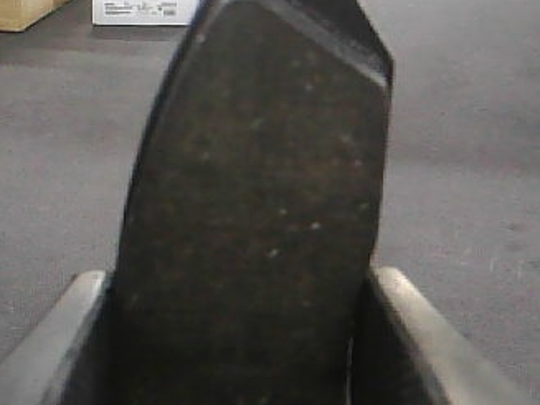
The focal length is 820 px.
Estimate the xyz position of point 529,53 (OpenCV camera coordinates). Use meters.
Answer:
(0.320, -0.185, 1.019)

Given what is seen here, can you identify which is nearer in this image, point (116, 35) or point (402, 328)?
point (402, 328)

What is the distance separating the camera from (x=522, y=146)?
2.582 ft

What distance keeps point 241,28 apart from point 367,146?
0.02m

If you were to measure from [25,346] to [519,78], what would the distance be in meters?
0.92

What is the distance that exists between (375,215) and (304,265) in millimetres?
12

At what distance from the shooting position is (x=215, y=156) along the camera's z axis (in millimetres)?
110

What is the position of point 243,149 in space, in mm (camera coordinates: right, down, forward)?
(-4, -7, 110)

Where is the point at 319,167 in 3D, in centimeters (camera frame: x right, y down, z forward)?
(0.7, -0.5, 11.2)

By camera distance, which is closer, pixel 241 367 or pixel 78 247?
pixel 241 367

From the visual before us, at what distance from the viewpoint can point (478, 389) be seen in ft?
0.29

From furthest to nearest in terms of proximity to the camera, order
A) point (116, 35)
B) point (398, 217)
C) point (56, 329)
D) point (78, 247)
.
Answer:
point (116, 35) → point (398, 217) → point (78, 247) → point (56, 329)

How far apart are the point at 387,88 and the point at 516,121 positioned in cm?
76.5

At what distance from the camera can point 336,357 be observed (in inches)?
4.95

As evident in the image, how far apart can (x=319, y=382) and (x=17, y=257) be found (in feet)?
1.68

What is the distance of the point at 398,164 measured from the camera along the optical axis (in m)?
0.75

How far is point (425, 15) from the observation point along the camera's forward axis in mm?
1148

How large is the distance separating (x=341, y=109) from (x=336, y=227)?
16 millimetres

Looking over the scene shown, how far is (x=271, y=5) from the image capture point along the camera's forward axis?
0.345ft

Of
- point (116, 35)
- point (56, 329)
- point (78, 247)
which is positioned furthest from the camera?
point (116, 35)

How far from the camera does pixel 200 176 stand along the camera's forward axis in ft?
0.36

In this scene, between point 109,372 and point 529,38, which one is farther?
point 529,38

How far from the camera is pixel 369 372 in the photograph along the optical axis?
0.12 meters
